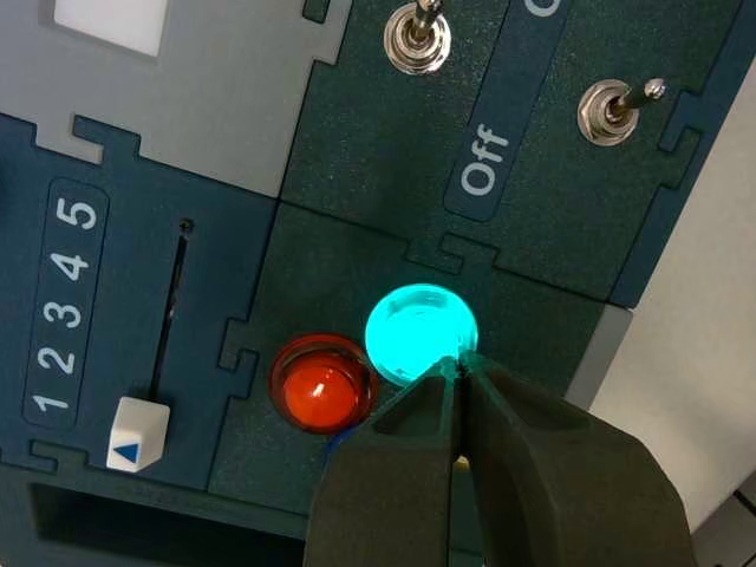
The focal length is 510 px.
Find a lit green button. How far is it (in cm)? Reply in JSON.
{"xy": [419, 332], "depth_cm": 14.4}
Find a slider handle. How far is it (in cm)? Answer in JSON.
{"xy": [139, 434], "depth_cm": 14.1}
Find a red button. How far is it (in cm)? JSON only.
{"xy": [321, 385], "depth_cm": 14.6}
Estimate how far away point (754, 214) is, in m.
0.24
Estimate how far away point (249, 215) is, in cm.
13.9
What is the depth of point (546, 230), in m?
0.14
